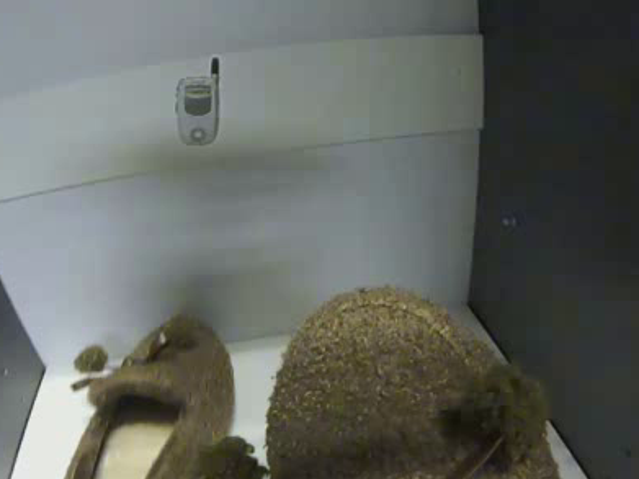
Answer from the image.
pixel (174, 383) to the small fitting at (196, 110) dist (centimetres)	18.4
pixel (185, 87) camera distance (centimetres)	30.4
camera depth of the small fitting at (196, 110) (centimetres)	31.2
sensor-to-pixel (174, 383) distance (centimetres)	26.6
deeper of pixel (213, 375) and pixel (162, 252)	pixel (162, 252)
